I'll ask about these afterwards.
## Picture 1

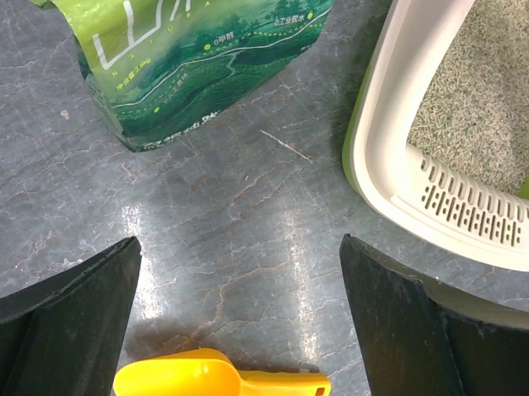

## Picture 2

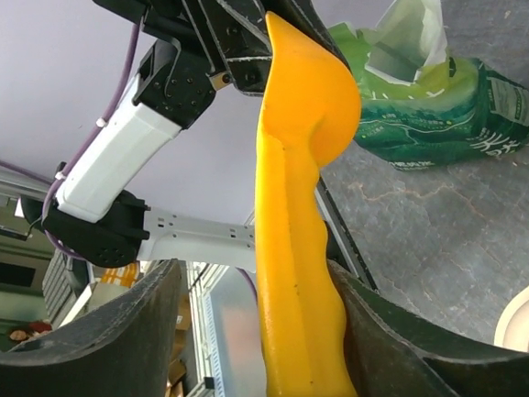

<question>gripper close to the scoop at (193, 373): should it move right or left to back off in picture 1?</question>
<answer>right</answer>
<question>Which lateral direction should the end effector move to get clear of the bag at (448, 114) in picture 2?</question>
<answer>left</answer>
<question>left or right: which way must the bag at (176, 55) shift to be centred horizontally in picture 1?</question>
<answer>right</answer>
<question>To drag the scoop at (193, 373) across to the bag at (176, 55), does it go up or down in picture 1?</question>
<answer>up</answer>
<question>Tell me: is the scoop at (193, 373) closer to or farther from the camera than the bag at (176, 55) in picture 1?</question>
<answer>farther</answer>
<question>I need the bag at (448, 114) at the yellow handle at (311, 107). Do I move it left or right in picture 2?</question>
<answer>left</answer>
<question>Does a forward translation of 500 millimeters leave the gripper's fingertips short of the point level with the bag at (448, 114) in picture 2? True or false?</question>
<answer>false</answer>
